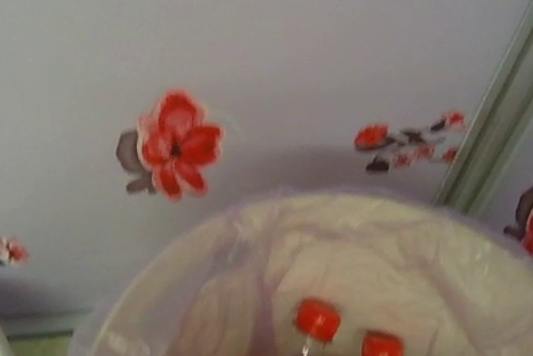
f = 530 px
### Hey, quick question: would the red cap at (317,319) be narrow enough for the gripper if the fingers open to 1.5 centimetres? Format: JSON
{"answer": false}

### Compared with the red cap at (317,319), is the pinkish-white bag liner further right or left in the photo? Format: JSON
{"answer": "right"}

